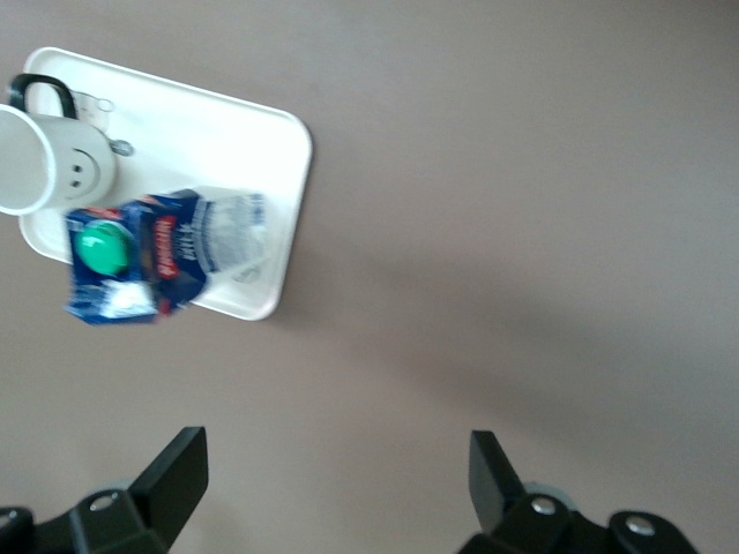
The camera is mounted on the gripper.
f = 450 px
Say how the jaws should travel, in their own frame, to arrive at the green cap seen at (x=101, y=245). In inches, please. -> left: 6.2 in, up: 2.6 in, forward: 4.9 in
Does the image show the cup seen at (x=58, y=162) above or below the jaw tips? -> above
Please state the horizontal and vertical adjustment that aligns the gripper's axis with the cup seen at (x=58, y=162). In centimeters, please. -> left: 26.8 cm, up: 13.6 cm
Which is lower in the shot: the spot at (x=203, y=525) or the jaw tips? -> the spot at (x=203, y=525)
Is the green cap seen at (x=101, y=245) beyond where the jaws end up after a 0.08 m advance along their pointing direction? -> yes
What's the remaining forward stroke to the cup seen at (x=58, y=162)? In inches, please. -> 9.9 in
